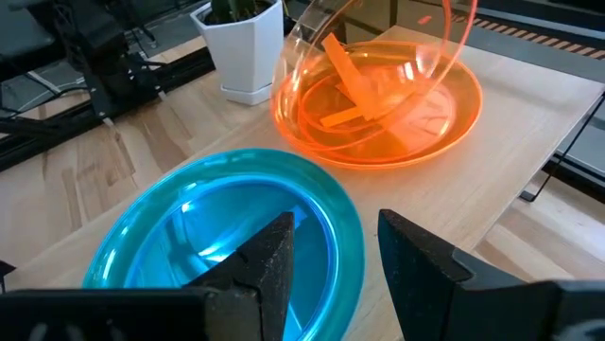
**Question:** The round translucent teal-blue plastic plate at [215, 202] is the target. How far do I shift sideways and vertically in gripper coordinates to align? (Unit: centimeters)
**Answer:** left 7.4; down 3.6

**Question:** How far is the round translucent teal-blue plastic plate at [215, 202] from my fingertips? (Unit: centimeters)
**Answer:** 12.2

